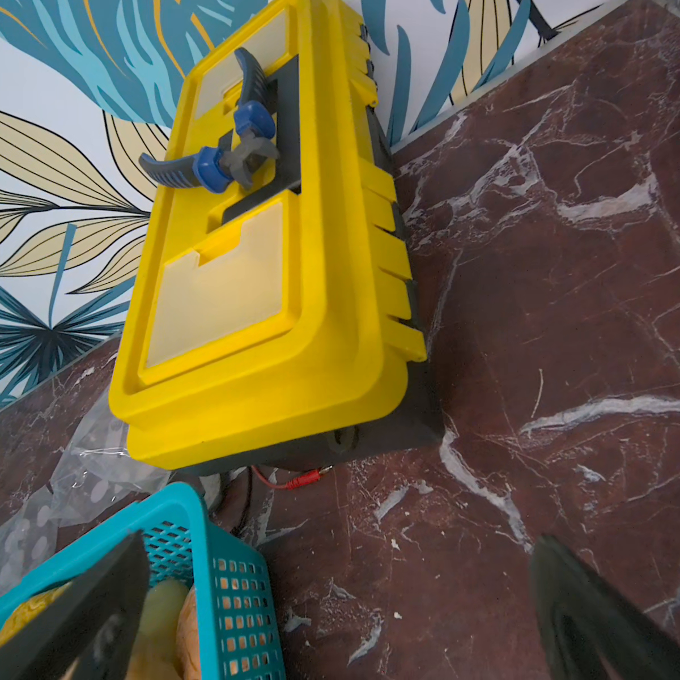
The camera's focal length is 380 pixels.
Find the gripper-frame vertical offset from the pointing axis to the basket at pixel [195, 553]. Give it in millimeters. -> Down: 129mm.
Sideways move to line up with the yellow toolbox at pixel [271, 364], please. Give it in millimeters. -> Left: 28mm.
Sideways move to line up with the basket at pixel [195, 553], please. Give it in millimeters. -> Left: 87mm.
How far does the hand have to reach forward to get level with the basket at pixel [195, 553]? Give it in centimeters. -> Around 9.1cm.
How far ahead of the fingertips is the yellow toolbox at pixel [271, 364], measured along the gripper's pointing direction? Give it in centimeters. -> Around 7.6cm.
